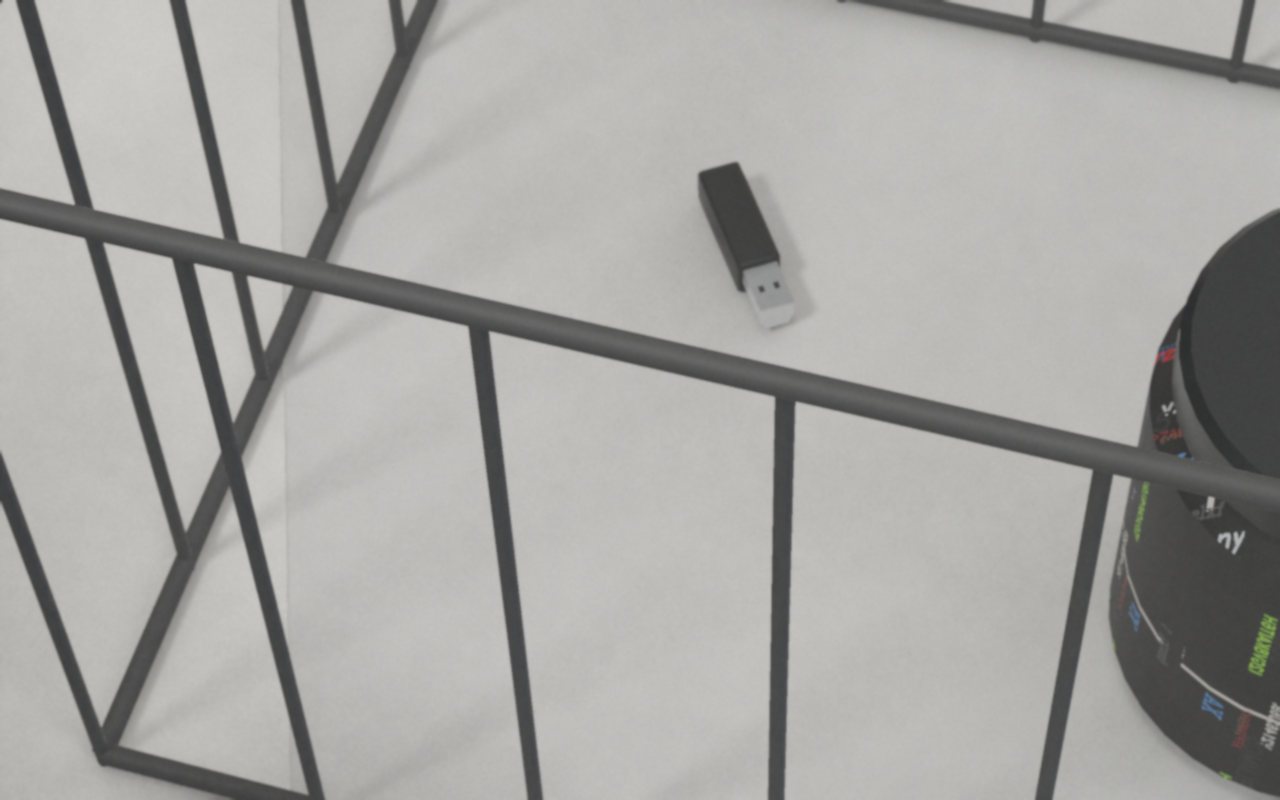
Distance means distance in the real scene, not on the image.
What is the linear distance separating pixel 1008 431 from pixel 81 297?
1.043 feet

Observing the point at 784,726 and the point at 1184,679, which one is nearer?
the point at 784,726

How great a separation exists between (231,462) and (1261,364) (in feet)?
0.612

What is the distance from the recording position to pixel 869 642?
65.7cm

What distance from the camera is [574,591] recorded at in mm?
666

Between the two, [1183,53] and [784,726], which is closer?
[784,726]

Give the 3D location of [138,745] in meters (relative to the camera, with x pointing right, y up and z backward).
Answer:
(-0.103, -0.071, -0.647)

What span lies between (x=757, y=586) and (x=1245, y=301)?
0.137m

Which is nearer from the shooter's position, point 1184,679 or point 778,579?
point 778,579

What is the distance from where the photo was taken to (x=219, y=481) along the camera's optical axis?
2.219 ft

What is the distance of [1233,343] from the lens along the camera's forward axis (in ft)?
1.871

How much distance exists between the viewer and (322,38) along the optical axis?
75.2 centimetres

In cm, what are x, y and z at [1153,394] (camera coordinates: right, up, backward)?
(9.6, 0.1, -58.8)

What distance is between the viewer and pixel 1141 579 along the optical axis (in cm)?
61.3

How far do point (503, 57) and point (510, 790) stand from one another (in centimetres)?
19.3

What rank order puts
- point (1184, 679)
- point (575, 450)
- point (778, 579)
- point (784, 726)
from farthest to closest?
point (575, 450) → point (1184, 679) → point (784, 726) → point (778, 579)

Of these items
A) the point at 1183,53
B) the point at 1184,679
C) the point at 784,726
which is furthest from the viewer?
the point at 1183,53

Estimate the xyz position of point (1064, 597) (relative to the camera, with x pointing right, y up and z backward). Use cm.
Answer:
(8.9, -4.2, -66.2)

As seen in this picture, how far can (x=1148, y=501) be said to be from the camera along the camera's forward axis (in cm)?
59.5

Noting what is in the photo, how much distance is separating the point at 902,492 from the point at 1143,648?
0.074m

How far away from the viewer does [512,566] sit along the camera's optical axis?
20.69 inches

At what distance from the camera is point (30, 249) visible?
719mm

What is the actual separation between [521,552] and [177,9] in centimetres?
14.8
